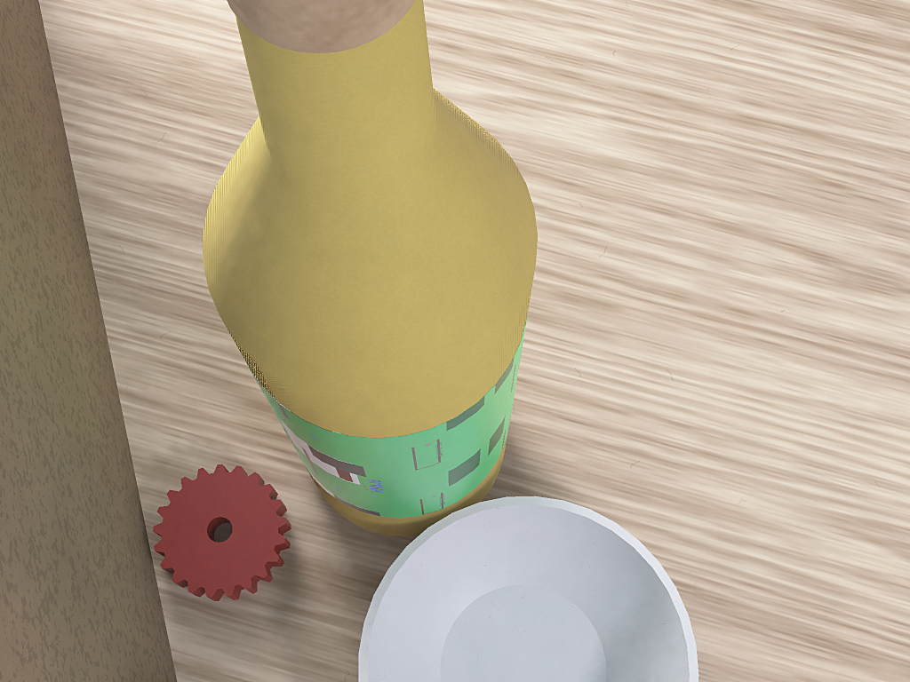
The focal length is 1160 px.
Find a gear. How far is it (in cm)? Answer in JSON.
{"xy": [201, 523], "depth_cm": 41.6}
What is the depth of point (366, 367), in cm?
24.4
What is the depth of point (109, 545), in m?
0.37
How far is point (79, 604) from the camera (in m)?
0.32
